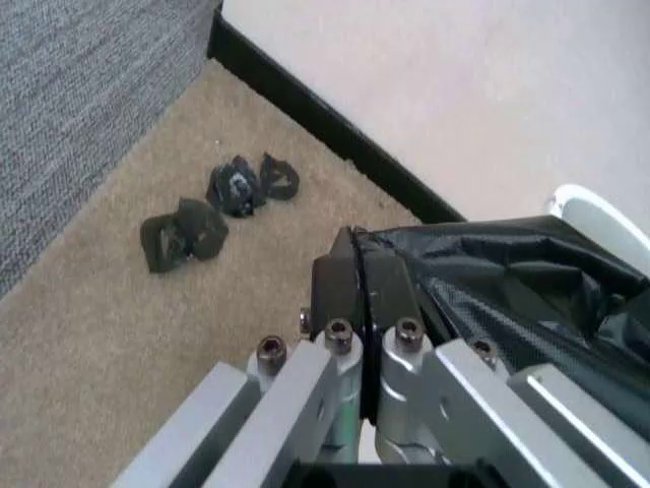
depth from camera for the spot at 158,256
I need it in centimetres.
~36.4cm
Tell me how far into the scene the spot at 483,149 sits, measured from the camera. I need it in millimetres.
~499mm
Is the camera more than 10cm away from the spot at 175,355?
yes
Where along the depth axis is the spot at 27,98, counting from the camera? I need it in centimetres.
~36.7cm
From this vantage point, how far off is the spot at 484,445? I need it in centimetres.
~6.5cm
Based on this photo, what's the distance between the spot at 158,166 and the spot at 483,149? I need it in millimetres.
~459mm
